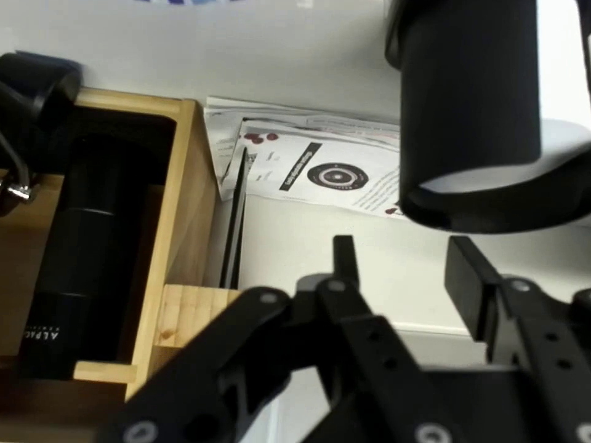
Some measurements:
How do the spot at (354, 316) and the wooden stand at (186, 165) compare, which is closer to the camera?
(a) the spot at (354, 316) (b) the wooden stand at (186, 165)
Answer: (a) the spot at (354, 316)
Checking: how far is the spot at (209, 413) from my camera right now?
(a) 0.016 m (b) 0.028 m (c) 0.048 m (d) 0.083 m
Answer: (d) 0.083 m
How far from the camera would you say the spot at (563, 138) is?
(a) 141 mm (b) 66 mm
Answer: (a) 141 mm
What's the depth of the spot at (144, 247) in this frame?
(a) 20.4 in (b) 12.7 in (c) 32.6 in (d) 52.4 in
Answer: (b) 12.7 in
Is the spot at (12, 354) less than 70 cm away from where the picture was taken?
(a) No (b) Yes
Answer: (b) Yes
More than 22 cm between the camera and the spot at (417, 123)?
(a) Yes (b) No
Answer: (b) No
